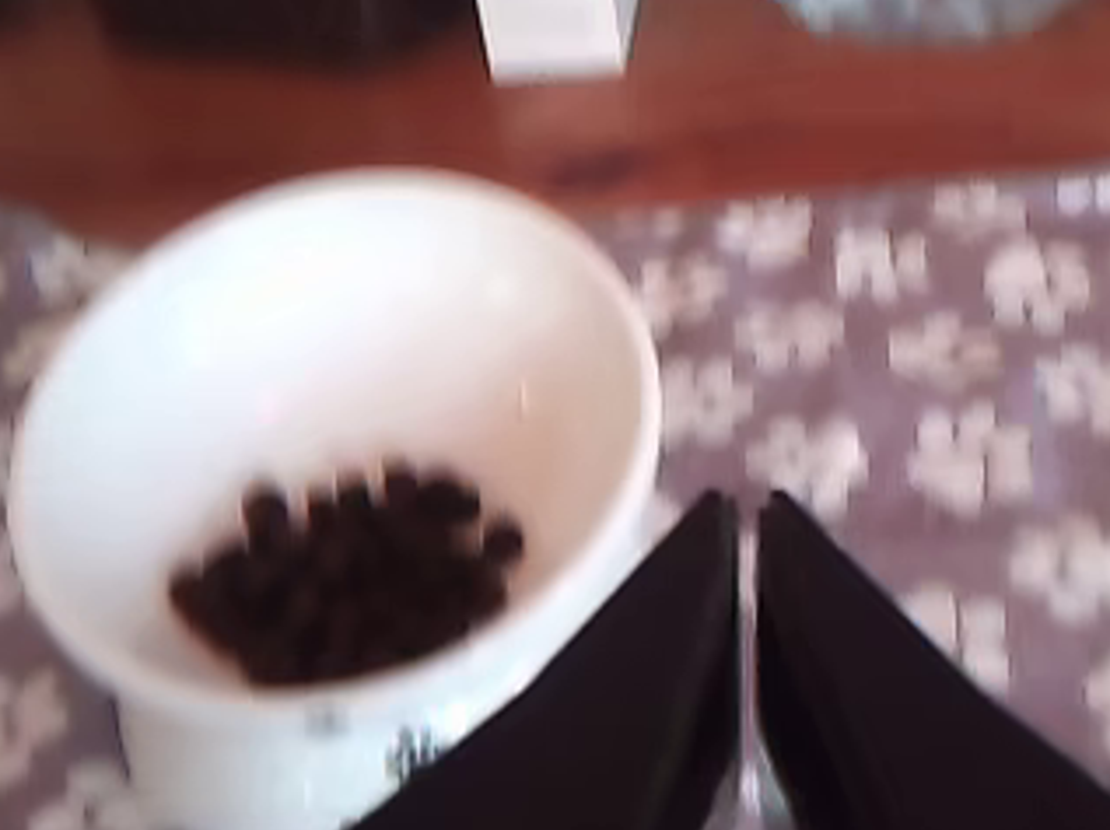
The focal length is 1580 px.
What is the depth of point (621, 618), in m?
0.10
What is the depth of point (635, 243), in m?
0.50
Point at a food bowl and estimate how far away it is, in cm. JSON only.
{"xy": [540, 358], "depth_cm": 35.3}
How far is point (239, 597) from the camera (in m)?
0.32
